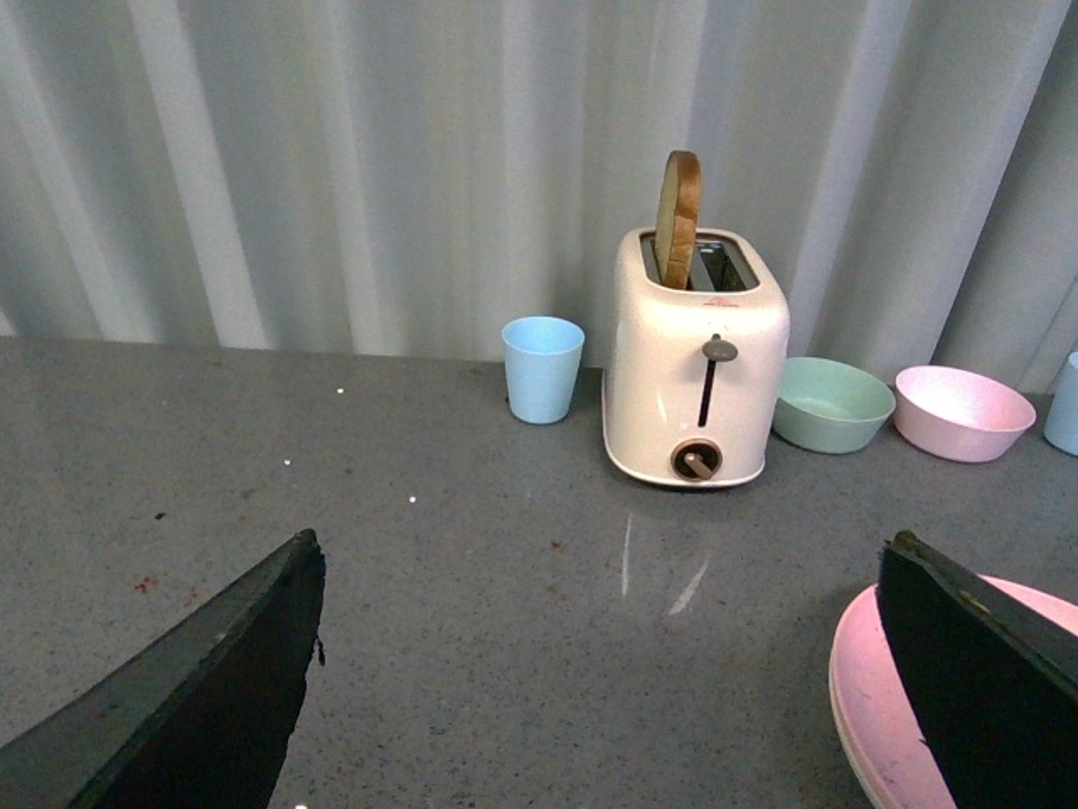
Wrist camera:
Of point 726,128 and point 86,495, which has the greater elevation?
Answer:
point 726,128
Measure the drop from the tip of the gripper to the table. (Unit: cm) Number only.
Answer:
27.0
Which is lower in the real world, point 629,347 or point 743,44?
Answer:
point 629,347
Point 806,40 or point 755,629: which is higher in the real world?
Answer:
point 806,40
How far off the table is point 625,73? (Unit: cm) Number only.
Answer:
29.4
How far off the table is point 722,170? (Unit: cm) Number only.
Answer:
21.5
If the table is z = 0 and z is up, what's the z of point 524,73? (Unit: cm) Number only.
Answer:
29.1
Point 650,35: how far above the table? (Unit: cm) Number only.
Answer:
32.4
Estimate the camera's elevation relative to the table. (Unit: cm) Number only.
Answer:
34.0
